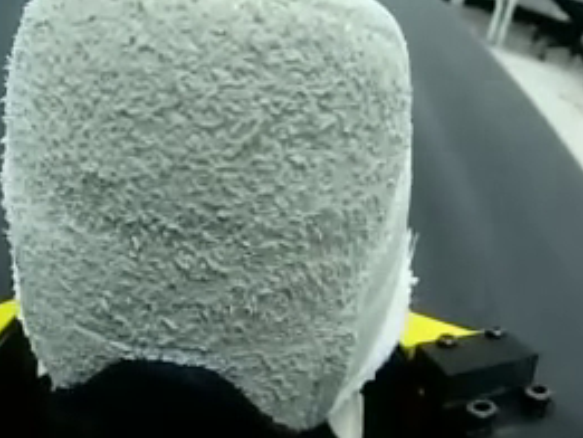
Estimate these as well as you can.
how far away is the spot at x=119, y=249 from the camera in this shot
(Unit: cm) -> 6.1 centimetres
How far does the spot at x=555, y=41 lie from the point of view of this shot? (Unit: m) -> 2.794 metres
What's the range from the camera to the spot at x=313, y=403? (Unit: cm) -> 7.5 centimetres
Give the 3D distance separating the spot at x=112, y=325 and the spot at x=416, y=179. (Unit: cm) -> 18.1 centimetres
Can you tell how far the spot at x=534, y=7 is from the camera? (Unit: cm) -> 301.8 centimetres
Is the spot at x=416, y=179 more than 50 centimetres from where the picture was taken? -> no
